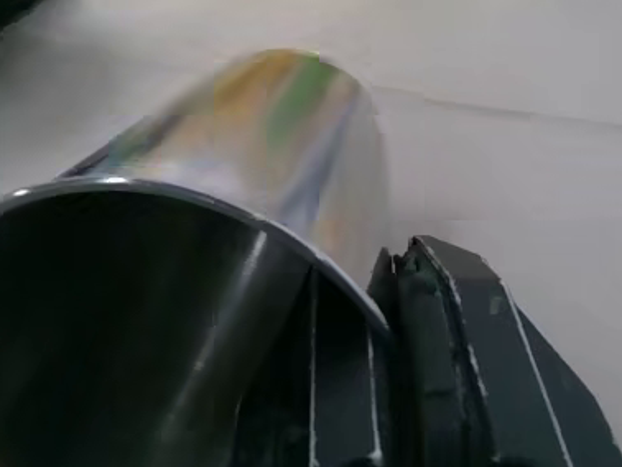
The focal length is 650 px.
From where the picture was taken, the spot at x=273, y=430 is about 62mm away.
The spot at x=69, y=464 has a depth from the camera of 86mm.
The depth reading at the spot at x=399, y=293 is 76mm.
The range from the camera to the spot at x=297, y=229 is 66mm.
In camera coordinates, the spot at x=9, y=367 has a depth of 82mm.
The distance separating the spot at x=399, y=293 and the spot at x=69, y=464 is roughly 49mm.
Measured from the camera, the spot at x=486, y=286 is 72mm away.
